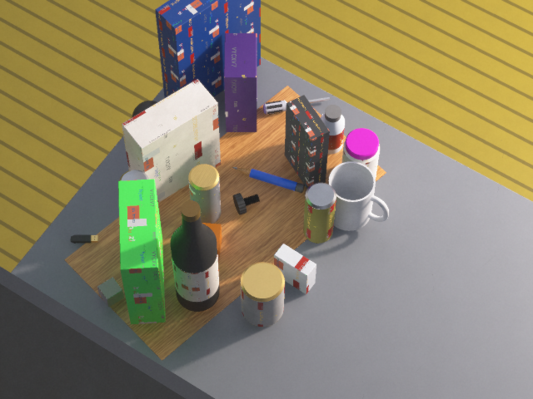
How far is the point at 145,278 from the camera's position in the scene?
7.429ft

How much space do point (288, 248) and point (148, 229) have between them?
0.271 meters

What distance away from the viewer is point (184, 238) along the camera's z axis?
2.238m

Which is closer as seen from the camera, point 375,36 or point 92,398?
point 92,398

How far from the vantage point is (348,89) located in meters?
3.410

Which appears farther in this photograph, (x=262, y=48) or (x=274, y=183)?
(x=262, y=48)

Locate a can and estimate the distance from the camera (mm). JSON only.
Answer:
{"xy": [319, 213], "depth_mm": 2391}

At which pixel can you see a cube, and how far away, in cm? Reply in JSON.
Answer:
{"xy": [110, 292], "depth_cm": 241.0}

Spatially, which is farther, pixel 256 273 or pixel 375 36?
pixel 375 36

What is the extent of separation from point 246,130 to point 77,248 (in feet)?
1.267

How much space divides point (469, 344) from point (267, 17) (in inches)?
53.70

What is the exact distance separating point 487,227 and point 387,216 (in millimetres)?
194

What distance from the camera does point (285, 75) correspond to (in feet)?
8.770

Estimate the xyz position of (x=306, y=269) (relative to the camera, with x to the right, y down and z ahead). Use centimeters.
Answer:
(6.7, 12.0, 238.7)

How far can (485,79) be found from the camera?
342.7cm

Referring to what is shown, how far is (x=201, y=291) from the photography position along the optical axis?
235.9 centimetres

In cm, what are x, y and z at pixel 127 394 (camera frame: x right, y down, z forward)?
(-18.7, 26.3, 188.4)

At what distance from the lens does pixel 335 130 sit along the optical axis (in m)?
2.517

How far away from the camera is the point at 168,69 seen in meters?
2.525
